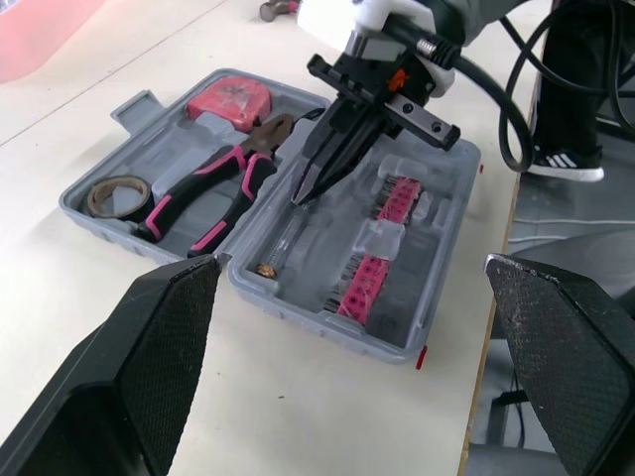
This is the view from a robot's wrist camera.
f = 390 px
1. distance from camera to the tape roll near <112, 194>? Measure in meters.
0.269 m
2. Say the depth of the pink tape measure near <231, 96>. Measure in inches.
12.9 in
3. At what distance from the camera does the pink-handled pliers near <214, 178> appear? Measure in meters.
0.282 m
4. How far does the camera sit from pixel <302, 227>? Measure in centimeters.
26.0 cm
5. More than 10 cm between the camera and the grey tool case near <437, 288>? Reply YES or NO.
YES
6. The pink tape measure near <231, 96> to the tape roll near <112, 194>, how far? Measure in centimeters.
12.8 cm
